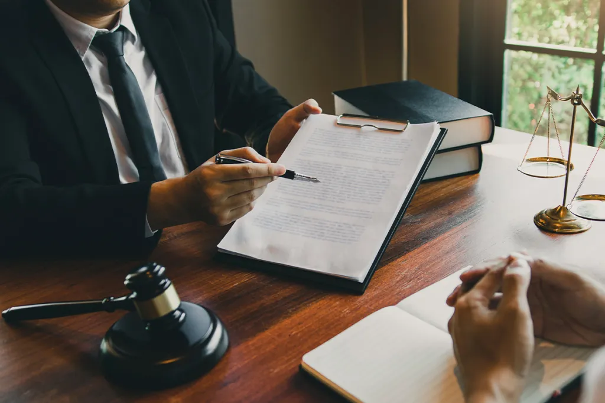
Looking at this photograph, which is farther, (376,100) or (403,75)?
(403,75)

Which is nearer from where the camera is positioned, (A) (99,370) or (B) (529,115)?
(A) (99,370)

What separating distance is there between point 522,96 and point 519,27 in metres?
0.27

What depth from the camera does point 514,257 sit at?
72cm

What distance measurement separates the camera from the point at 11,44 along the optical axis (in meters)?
1.30

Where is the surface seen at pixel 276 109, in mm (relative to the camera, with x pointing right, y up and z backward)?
(-75, 263, -1680)

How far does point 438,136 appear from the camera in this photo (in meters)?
1.11

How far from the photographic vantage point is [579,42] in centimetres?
213

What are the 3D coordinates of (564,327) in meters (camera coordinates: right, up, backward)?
(0.32, -0.15, -0.72)

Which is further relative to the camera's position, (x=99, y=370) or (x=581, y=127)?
(x=581, y=127)

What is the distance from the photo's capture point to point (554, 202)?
3.73ft

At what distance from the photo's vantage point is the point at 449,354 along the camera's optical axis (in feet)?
2.39

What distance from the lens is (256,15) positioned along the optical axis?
2.62 m

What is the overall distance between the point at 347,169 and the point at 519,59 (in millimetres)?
1550

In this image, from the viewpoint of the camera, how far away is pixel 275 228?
1061 millimetres

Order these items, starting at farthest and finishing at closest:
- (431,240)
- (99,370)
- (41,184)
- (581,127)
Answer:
(581,127) > (41,184) > (431,240) > (99,370)

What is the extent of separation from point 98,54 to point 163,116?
0.23 m

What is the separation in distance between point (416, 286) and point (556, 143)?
0.87 m

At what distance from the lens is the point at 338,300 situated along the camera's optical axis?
0.89 metres

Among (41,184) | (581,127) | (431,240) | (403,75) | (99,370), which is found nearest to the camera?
(99,370)

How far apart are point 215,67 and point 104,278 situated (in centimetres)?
92

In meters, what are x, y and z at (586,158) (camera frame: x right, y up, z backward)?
(0.64, 0.10, -1.32)

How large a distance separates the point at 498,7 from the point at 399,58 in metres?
0.53
